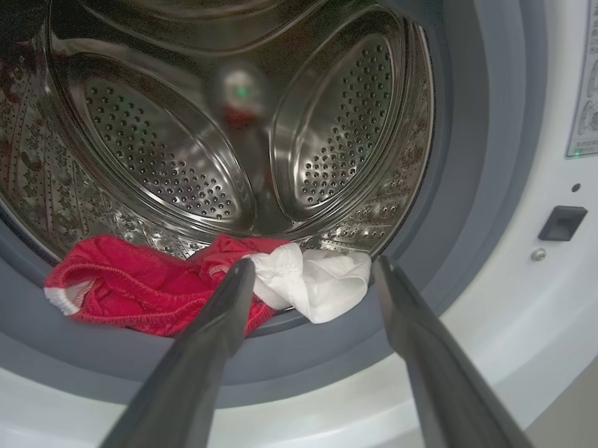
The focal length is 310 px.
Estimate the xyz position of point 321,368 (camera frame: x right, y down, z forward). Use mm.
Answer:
(16, 103, 210)

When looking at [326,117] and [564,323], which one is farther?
[326,117]

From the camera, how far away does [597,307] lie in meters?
0.177

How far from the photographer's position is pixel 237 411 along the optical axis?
22.8cm

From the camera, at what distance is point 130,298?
241 mm

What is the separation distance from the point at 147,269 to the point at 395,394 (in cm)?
22.9

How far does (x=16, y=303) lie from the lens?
0.623 feet

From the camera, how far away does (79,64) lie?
42.2 centimetres

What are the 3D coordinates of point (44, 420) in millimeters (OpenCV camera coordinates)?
(-181, 139, 207)

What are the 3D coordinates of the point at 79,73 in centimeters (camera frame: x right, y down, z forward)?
(-30.0, -20.6, 42.9)

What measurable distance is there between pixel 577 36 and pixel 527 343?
18.5cm

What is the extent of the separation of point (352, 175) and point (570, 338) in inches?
14.27

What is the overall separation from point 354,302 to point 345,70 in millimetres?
342

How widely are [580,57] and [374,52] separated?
34.1 cm

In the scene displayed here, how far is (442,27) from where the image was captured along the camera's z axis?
149 millimetres

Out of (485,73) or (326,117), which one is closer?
(485,73)

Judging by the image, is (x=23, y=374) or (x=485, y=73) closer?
(x=485, y=73)

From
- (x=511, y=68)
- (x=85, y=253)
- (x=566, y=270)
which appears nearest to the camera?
(x=511, y=68)

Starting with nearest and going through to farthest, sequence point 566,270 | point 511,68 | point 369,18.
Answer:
point 511,68 < point 566,270 < point 369,18

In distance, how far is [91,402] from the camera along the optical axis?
205 mm

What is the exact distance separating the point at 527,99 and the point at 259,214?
1.466 feet

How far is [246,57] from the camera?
0.421m

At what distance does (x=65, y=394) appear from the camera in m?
0.200
